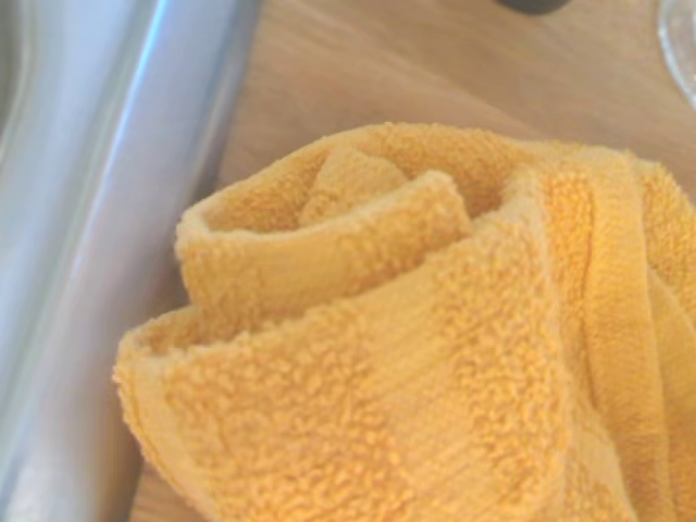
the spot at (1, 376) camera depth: 122 millimeters
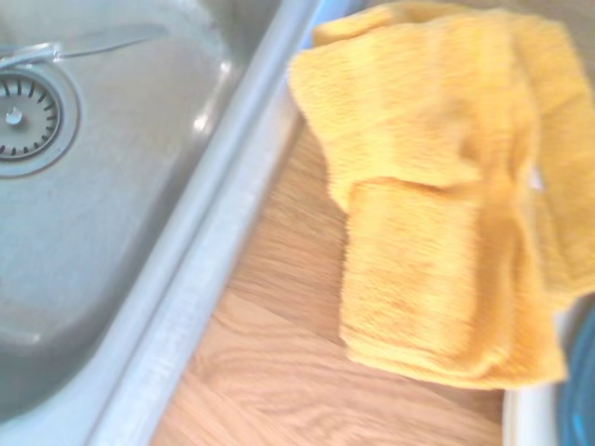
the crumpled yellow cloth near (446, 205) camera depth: 289 millimeters
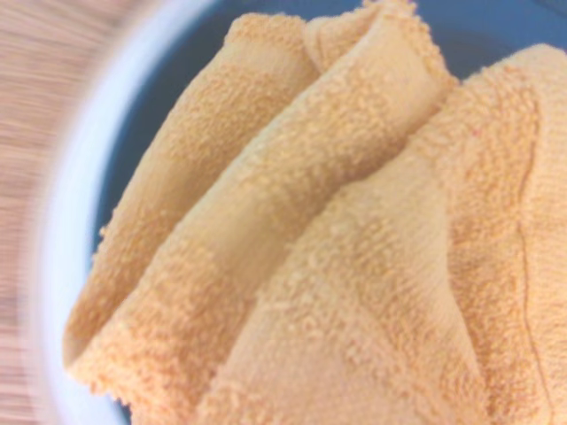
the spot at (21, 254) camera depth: 179 millimeters
